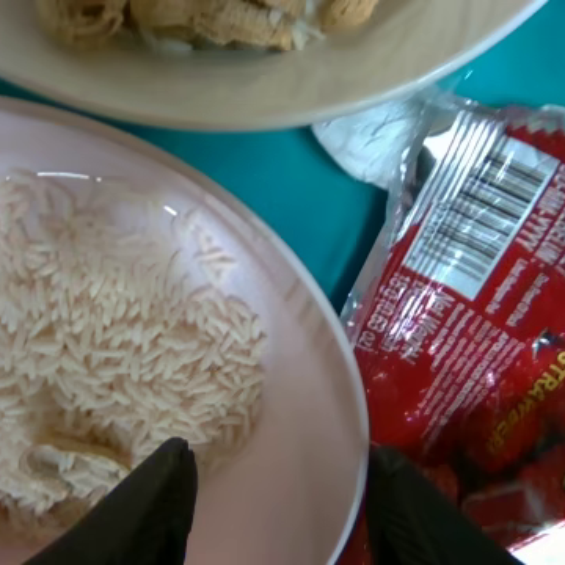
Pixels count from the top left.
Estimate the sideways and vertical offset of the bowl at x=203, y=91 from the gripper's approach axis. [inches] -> 0.4 left, then 2.6 up
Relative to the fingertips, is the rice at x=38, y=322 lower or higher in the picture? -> higher
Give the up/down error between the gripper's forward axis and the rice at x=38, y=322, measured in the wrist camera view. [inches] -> 0.7 up
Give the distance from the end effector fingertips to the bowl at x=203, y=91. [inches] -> 2.6
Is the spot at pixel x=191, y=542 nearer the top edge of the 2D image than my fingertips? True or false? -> false
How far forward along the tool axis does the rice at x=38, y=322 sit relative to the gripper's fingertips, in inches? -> 0.9
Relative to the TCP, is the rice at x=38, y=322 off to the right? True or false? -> false
